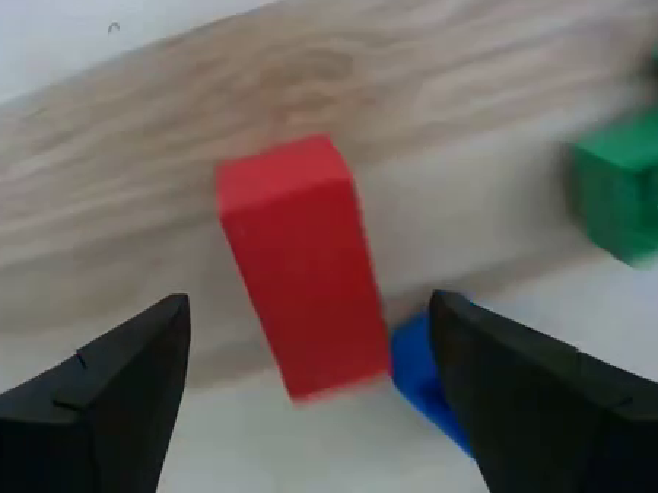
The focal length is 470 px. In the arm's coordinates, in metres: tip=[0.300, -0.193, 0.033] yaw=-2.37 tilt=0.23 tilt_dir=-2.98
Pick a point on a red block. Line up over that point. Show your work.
Red block: at (302, 266)
Going straight down, the gripper lands at: (306, 316)
Offset right in the image: about -0.002 m
Offset up in the image: about 0.014 m
Image right, in the arm's axes = (cos(yaw), sin(yaw)) = (cos(-2.37), sin(-2.37)) = (-0.717, -0.697)
Image up, in the arm's axes = (-sin(yaw), cos(yaw)) = (0.697, -0.717)
Move = offset right * image right + offset up * image up = -0.002 * (-0.717, -0.697) + 0.014 * (0.697, -0.717) = (0.011, -0.009) m
Target = tip + move = (0.300, -0.193) + (0.011, -0.009) = (0.311, -0.202) m
Distance to move = sqrt(0.011^2 + (-0.009)^2) = 0.014 m
Lined up to begin with (within 0.02 m)? 0.014 < 0.02, so yes
